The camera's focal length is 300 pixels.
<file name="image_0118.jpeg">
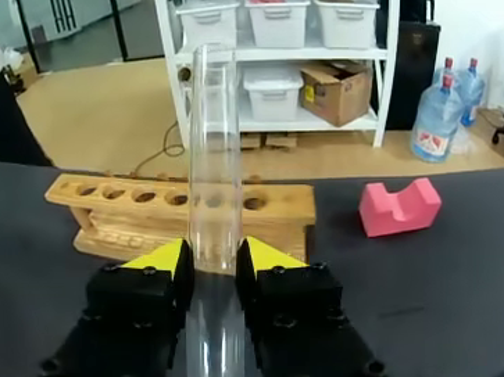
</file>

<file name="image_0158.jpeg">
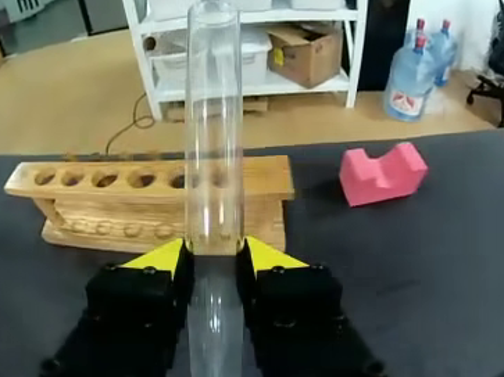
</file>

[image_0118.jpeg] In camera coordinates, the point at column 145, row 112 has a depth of 208.3 centimetres.
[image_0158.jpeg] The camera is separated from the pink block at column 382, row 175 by 27.2 centimetres.
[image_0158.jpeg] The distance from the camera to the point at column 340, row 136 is 145.9 centimetres.
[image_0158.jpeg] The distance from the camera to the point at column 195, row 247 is 10.0 centimetres.
